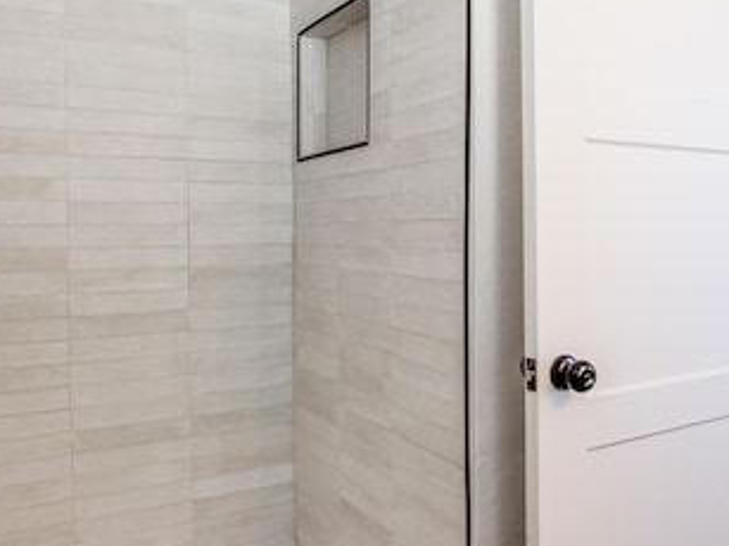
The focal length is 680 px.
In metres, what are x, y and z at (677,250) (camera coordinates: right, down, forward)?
(0.66, -0.05, 1.37)

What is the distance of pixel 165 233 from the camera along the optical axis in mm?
2121

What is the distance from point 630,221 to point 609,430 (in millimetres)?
410

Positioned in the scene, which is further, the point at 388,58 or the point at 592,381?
the point at 388,58

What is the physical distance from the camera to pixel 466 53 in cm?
137

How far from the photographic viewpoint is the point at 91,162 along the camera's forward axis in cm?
202

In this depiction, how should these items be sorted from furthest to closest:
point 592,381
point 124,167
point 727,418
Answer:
point 124,167, point 727,418, point 592,381

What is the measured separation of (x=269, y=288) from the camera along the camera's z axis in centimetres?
226

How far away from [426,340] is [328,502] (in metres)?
0.78

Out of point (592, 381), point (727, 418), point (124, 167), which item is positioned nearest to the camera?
point (592, 381)

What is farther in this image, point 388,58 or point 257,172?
point 257,172

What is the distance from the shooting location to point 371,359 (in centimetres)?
182

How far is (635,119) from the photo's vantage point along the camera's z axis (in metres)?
1.29

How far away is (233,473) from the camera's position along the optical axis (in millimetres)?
2268

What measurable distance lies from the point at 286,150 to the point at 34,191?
0.73 m

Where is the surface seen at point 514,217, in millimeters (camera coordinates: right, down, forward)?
(322, -122, 1426)

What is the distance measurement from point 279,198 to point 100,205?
53cm

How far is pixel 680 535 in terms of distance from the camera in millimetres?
1440

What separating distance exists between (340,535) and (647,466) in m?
0.98

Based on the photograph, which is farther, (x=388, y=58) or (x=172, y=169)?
(x=172, y=169)

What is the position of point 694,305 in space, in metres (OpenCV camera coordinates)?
(0.71, 0.07, 1.41)

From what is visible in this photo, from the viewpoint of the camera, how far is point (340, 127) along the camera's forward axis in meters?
2.04

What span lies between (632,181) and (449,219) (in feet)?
1.26
